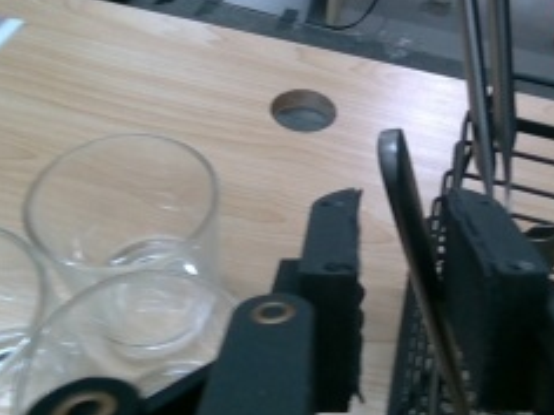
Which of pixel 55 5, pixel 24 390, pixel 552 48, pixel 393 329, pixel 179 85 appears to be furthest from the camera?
pixel 552 48

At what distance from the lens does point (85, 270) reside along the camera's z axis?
0.637 ft

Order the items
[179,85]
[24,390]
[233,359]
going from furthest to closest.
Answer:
[179,85] > [24,390] > [233,359]

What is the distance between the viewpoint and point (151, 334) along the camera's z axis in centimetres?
23.1

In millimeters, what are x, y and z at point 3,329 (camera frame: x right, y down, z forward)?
(-129, 58, 268)

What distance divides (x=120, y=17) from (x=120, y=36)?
2.8cm

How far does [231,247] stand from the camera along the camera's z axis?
11.98 inches

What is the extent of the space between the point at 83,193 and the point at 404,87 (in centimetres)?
26.9

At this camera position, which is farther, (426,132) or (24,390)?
(426,132)

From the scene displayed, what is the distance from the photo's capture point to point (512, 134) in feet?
0.568

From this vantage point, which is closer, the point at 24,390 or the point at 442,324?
the point at 442,324

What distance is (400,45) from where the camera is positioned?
161.0 cm

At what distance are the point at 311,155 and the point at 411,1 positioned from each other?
5.543 feet

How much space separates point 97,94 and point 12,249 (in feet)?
0.682

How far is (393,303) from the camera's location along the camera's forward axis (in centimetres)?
27.9

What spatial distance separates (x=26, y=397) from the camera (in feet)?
0.548

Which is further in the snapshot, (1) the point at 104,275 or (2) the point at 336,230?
(1) the point at 104,275

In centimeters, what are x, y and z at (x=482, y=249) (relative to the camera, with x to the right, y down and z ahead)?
(3.1, 0.7, 7.5)

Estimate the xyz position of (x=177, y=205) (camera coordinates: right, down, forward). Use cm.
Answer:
(-4.9, -0.1, 26.9)

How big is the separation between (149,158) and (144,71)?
19.1 cm

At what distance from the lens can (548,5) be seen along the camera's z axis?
6.108ft

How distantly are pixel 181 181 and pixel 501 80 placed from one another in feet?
0.492

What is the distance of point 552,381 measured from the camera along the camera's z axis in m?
0.066
